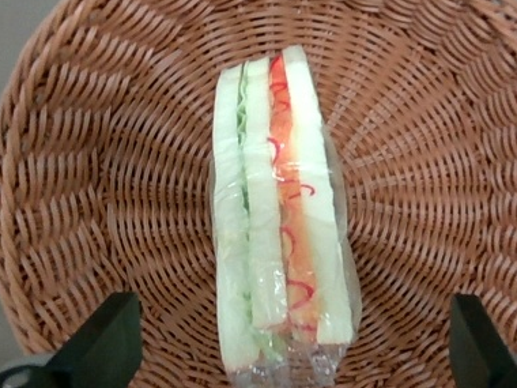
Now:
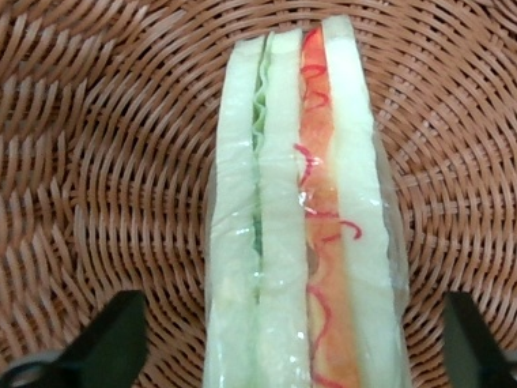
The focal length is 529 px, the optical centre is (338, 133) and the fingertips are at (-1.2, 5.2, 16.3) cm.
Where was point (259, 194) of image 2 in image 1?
[244, 171]
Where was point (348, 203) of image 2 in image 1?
[305, 172]
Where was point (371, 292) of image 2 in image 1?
[322, 226]
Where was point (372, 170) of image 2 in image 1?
[321, 150]
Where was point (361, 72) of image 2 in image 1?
[312, 85]
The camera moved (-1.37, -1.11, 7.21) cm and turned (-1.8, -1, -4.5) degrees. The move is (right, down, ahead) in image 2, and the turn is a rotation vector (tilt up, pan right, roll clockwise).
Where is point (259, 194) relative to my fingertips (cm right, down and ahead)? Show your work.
Match in image 1: (244, 171)
Lens distortion: small
With the camera's turn undone = (244, 171) rotated by (1.8, 1, 4.5) degrees = (252, 147)
Shift in y = 147 − 194 = -47 px
Pixels from centre = 147 − 133 = 14 px
Depth = (focal length × move down − pixels from centre × move ahead) / shift = (529 × (-1.11) − 14 × 7.21) / (-47) = (-587.19 − 100.94) / (-47) = -688.13 / (-47) = 14.6 cm
Right of the camera = (x − centre x) × depth / focal length = (259 − 338) × 14.6 / 529 = -2.2 cm
Down from the camera = (y − centre y) × depth / focal length = (194 − 133) × 14.6 / 529 = 1.7 cm
Offset = (right, down, depth) − fingertips = (-2.2, 1.7, 14.6) − (-1.2, 5.2, 16.3) = (-1.0, -3.5, -1.7) cm
Would the fingertips close on that exact spot? no
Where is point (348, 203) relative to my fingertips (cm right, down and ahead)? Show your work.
Match in image 1: (305, 172)
Lens distortion: small
With the camera's turn undone = (305, 172) rotated by (1.8, 1, 4.5) degrees = (312, 153)
Shift in y = 153 − 203 = -50 px
Pixels from centre = 153 − 133 = 20 px
Depth = (focal length × move down − pixels from centre × move ahead) / shift = (529 × (-1.11) − 20 × 7.21) / (-50) = (-587.19 − 144.2) / (-50) = -731.39 / (-50) = 14.6 cm
Right of the camera = (x − centre x) × depth / focal length = (348 − 338) × 14.6 / 529 = 0.3 cm
Down from the camera = (y − centre y) × depth / focal length = (203 − 133) × 14.6 / 529 = 1.9 cm
Offset = (right, down, depth) − fingertips = (0.3, 1.9, 14.6) − (-1.2, 5.2, 16.3) = (1.5, -3.3, -1.7) cm
Would the fingertips close on that exact spot? no
